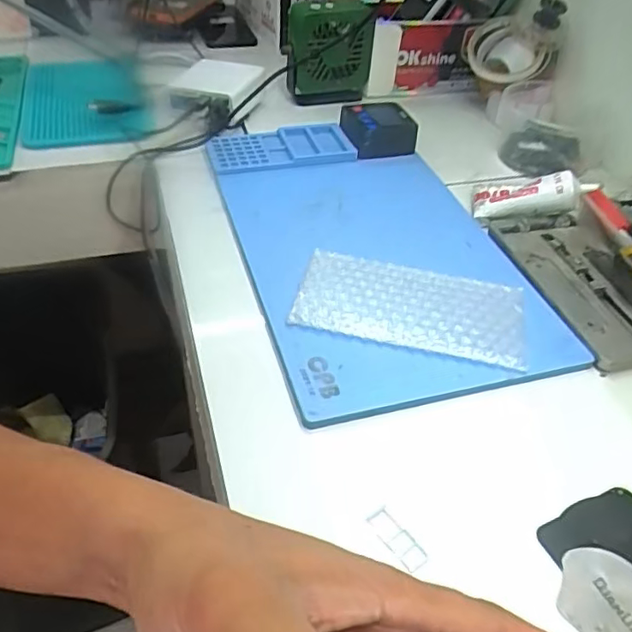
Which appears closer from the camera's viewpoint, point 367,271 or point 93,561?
point 93,561

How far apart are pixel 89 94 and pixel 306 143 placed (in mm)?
232

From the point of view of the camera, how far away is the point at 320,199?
0.546 m

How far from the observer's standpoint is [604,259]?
19.26 inches

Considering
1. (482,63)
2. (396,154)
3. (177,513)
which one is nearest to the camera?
(177,513)

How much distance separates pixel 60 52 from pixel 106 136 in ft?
0.673

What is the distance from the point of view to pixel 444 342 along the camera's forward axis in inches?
16.05

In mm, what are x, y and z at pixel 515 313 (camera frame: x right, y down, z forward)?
(150, -2, 435)

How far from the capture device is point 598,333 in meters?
0.431

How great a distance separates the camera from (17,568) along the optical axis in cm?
24.1

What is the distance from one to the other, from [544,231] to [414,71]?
312 millimetres

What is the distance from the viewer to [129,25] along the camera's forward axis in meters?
0.726

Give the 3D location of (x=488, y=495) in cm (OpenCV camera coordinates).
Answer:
(33.3, 34.7, 112.2)

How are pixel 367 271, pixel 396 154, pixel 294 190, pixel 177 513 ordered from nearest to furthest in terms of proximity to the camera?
1. pixel 177 513
2. pixel 367 271
3. pixel 294 190
4. pixel 396 154

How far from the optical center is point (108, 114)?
23.87 inches

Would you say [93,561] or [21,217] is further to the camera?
[21,217]

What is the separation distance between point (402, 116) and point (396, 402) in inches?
14.10

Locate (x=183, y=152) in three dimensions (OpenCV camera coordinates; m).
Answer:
(-0.131, -0.163, 0.577)

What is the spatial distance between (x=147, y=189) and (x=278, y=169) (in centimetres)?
13.7

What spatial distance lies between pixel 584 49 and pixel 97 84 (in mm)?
528

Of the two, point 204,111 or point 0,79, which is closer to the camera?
point 204,111

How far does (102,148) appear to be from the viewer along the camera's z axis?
59.5cm

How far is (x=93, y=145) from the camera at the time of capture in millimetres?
598
